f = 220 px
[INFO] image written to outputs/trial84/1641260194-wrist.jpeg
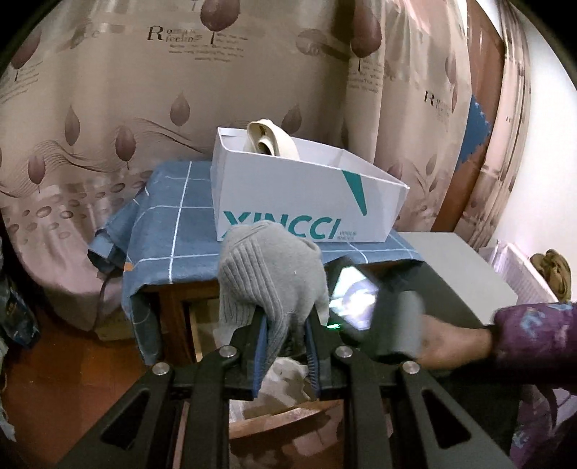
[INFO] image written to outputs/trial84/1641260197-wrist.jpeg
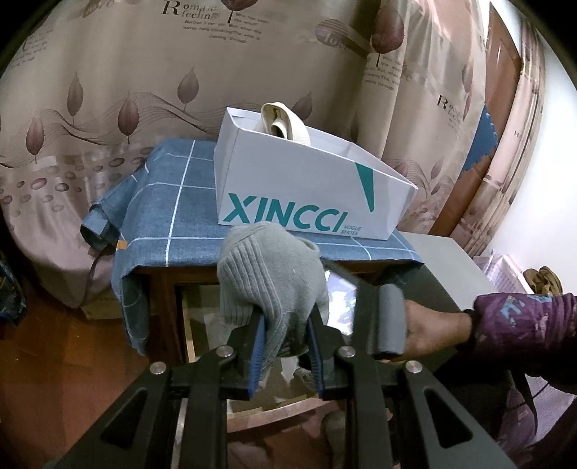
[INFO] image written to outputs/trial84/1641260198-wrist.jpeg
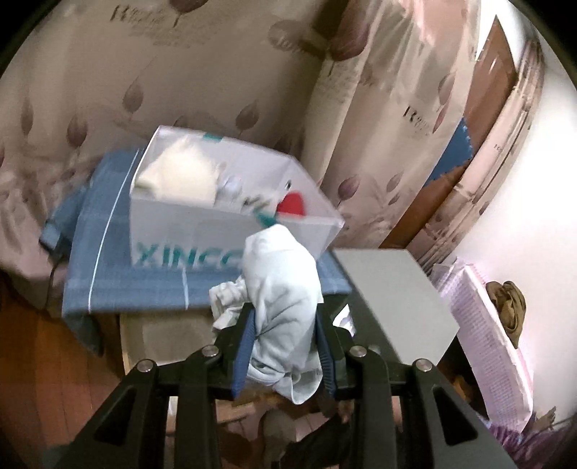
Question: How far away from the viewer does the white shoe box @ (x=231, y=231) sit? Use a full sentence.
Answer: The scene depth at the white shoe box @ (x=231, y=231) is 0.255 meters.

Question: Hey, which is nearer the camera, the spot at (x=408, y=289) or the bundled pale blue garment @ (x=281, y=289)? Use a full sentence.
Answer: Comparing the spot at (x=408, y=289) with the bundled pale blue garment @ (x=281, y=289), the nearer to the camera is the bundled pale blue garment @ (x=281, y=289).

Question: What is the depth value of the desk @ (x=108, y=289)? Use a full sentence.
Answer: From the viewpoint of this photo, the desk @ (x=108, y=289) is 0.200 meters away.

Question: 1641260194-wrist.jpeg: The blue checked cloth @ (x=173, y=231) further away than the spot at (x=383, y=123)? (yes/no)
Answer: no

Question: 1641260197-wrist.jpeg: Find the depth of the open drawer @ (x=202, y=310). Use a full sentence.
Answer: The distance from the camera to the open drawer @ (x=202, y=310) is 0.393 meters.

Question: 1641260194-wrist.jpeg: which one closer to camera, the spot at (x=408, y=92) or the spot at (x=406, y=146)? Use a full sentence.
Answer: Looking at the spot at (x=408, y=92) and the spot at (x=406, y=146), what sits nearer the lens is the spot at (x=408, y=92).

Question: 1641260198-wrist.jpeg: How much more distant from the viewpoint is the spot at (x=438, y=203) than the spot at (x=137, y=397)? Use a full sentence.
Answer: The spot at (x=438, y=203) is farther from the camera than the spot at (x=137, y=397) by 1.260 meters.

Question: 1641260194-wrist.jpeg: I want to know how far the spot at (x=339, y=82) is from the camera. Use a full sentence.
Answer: The estimated depth of the spot at (x=339, y=82) from the camera is 0.448 meters.

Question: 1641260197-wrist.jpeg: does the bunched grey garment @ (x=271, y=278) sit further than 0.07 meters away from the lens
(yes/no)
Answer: yes

